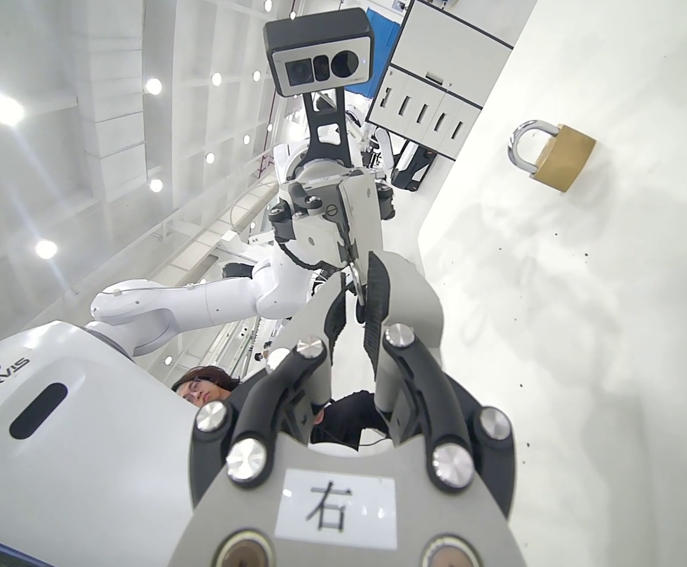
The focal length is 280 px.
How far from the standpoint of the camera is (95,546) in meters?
0.28

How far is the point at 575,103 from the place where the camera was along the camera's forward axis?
0.24m

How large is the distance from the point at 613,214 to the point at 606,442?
0.462 ft

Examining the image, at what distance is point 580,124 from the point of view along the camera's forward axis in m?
0.23

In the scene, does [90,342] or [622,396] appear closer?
[622,396]

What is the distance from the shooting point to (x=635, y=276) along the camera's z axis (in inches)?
6.02

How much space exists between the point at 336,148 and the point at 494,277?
0.20 meters

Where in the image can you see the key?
[361, 281]

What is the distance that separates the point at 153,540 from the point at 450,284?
0.48m

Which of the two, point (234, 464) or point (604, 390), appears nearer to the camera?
point (234, 464)

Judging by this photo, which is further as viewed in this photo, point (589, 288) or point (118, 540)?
point (118, 540)

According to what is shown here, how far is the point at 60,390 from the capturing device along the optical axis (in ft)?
1.03

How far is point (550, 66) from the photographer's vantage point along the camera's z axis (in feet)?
0.95

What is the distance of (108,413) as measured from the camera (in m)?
0.34

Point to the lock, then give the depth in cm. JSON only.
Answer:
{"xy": [562, 157], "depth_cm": 21.1}

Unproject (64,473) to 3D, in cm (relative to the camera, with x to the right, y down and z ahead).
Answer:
(-31.7, 21.7, 28.7)

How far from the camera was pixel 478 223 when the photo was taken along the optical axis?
35.4 cm

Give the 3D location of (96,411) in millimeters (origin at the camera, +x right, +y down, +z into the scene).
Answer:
(-311, 162, 333)

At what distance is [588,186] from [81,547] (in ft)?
2.00
